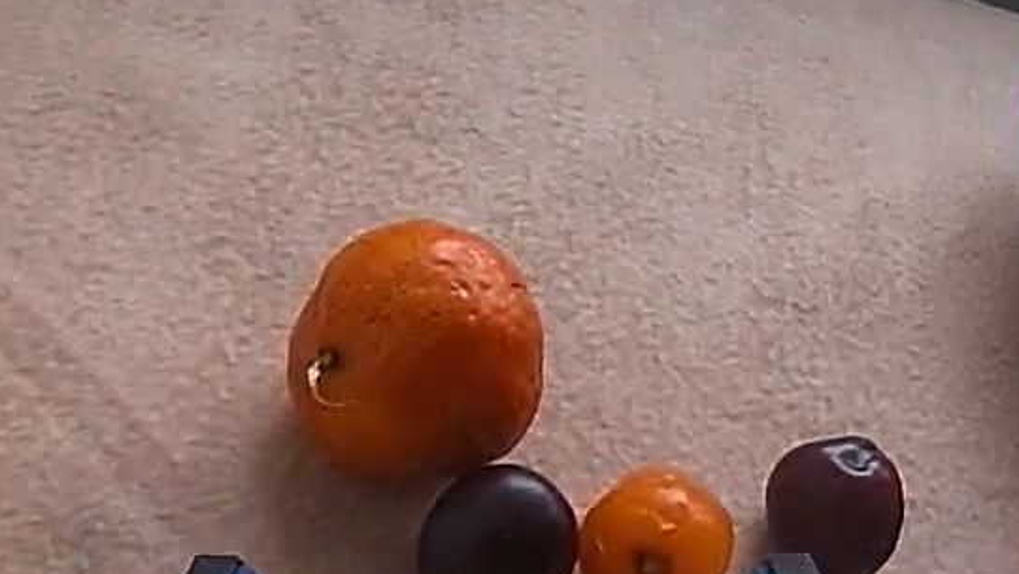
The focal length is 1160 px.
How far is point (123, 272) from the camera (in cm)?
19.5
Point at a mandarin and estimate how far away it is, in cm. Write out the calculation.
Position in the image: (419, 344)
Endpoints: (415, 219), (415, 484)
Size in pixels = 484 − 219 = 265 px
Actual size ≈ 3.9 cm
Distance = focal length × actual size / size in pixels = 1160 × 3.9 / 265 = 17.1 cm
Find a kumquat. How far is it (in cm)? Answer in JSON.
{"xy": [657, 542], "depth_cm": 16.2}
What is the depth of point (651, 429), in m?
0.203
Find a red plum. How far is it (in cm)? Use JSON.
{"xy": [835, 508], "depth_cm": 18.2}
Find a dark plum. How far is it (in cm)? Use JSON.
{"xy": [497, 542], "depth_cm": 16.1}
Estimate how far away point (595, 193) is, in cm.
24.0
